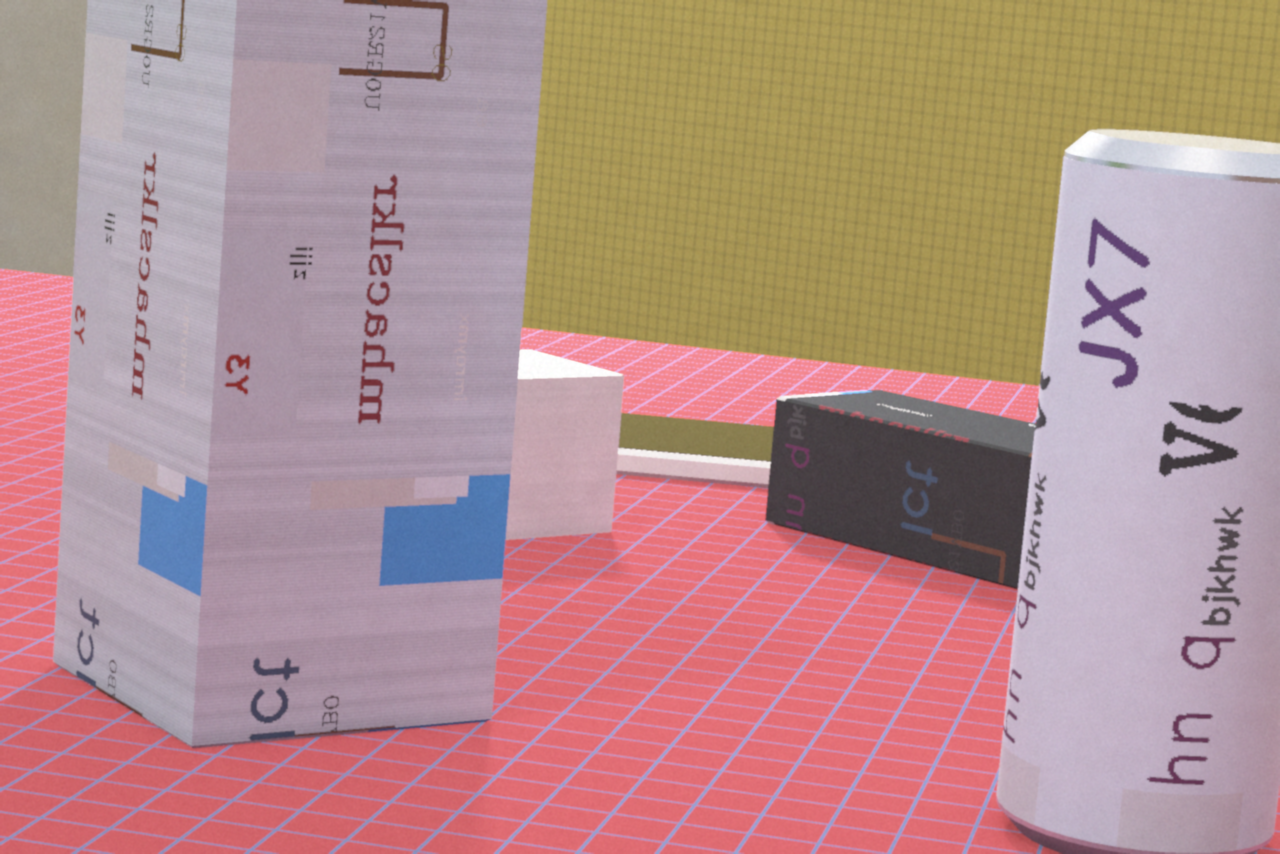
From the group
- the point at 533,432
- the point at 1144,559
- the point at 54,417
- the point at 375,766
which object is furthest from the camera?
the point at 54,417

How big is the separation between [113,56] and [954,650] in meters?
0.251

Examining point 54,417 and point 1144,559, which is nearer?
point 1144,559

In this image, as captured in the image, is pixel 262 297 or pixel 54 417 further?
pixel 54 417

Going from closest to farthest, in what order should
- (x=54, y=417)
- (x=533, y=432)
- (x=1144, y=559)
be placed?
(x=1144, y=559), (x=533, y=432), (x=54, y=417)

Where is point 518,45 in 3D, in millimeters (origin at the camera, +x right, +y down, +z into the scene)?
(-24, -76, 599)

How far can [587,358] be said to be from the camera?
1163 mm

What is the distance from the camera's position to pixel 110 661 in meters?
0.617

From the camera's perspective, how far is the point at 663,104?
475.2cm

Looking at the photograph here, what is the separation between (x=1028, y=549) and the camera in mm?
569

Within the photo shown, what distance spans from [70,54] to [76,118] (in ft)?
0.318

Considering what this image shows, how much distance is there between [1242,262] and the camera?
538mm

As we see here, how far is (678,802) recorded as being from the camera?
579mm

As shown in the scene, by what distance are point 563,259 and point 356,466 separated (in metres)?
4.309

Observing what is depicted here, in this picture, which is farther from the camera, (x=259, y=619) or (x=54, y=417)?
(x=54, y=417)

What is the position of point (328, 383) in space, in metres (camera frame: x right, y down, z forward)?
(-0.061, -0.009, 0.589)

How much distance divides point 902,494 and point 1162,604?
0.919 ft

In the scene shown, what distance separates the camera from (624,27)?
478.4cm

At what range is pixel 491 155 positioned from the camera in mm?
600

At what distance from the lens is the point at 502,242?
0.605m

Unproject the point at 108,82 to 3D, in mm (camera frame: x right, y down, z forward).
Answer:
(-108, -70, 611)

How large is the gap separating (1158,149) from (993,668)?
0.200 meters

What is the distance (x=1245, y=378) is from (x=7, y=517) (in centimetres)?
36.8
